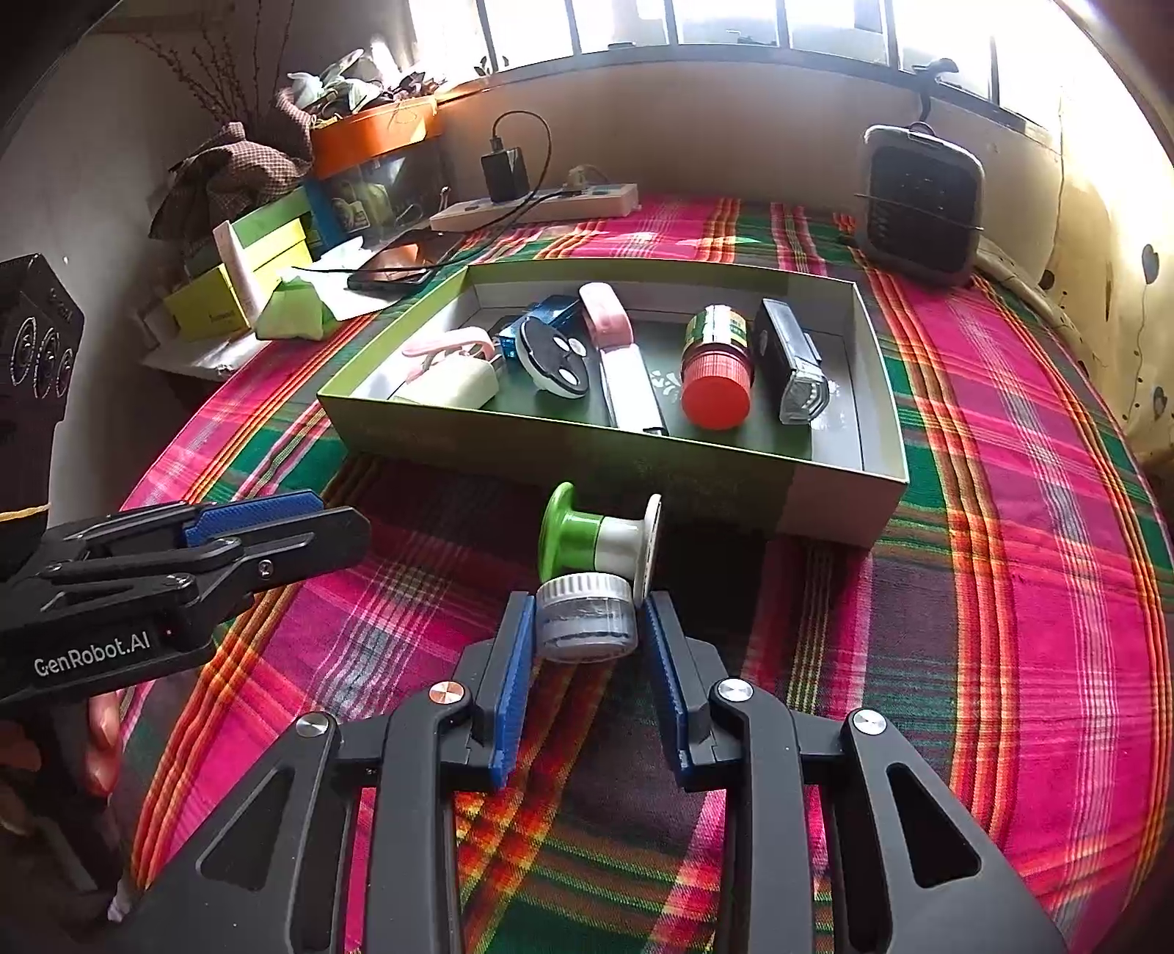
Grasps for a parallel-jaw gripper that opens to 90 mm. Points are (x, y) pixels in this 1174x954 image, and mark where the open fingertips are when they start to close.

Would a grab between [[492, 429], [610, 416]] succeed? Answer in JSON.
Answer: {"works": false, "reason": "misses"}

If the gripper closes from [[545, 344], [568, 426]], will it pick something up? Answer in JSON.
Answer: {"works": true}

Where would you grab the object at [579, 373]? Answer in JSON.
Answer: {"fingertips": [[491, 409], [619, 352]]}

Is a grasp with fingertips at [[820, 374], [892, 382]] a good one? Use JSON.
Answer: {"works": true}

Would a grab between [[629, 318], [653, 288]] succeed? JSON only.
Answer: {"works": true}

